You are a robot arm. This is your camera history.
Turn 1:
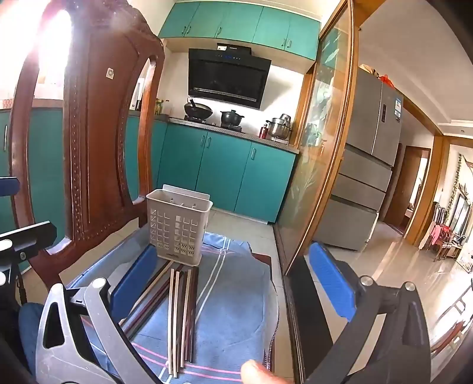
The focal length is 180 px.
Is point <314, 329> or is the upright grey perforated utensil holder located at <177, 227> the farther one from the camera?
point <314, 329>
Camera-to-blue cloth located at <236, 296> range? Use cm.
34.9 centimetres
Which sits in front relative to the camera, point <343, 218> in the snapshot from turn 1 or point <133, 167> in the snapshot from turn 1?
point <133, 167> in the snapshot from turn 1
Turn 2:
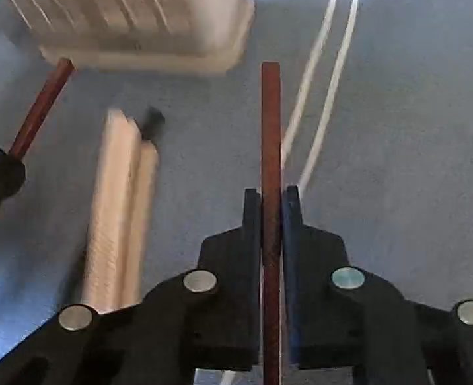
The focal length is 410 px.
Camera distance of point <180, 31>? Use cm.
18.2 centimetres
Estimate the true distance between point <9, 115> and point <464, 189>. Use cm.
24.7 centimetres
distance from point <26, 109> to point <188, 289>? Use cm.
19.0 centimetres
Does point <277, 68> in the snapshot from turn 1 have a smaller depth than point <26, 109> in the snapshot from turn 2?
nope
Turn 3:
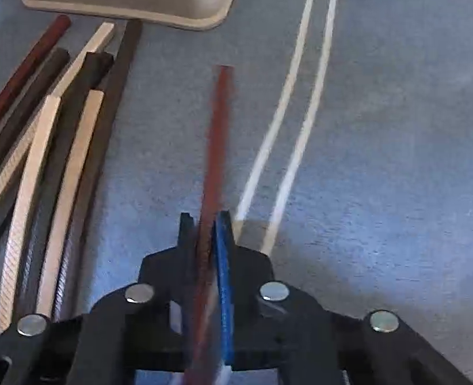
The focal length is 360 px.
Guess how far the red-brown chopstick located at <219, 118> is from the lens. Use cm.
15.2 centimetres
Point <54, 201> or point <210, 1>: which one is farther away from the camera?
point <210, 1>
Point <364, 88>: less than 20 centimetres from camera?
yep
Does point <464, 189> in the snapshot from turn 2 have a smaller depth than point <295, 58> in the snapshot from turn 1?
yep
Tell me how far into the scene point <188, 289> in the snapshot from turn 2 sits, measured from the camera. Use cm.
8.3 centimetres
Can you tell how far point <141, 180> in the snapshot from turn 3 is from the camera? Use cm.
14.0 centimetres
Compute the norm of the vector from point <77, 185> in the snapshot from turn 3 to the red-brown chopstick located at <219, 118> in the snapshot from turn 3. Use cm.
6.7 centimetres
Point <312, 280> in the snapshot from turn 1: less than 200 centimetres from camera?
yep
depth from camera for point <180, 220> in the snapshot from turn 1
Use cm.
38.1 centimetres
